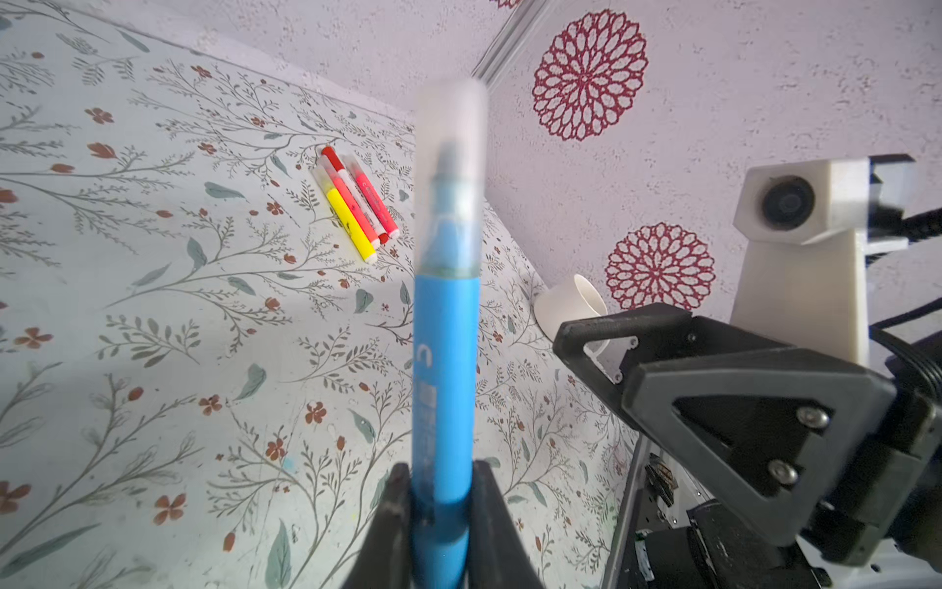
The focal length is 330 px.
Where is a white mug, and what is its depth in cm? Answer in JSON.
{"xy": [570, 301], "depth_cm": 52.4}
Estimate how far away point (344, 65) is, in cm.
56.4
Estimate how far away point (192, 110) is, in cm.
34.2
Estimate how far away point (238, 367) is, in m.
0.238
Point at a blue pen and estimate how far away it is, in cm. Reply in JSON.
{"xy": [443, 364], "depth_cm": 6.6}
